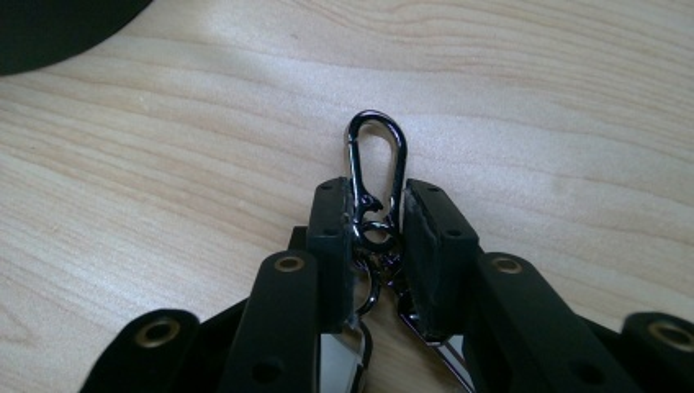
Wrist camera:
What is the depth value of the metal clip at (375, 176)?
11.5cm
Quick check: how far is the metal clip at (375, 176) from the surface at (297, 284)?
5.9cm
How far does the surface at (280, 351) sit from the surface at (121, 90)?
11.4cm
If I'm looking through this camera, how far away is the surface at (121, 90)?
12.1cm
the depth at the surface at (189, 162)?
11.7cm
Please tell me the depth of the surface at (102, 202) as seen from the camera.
11.5cm
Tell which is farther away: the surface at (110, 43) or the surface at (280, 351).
The surface at (110, 43)
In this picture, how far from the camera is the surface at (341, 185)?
9.2cm
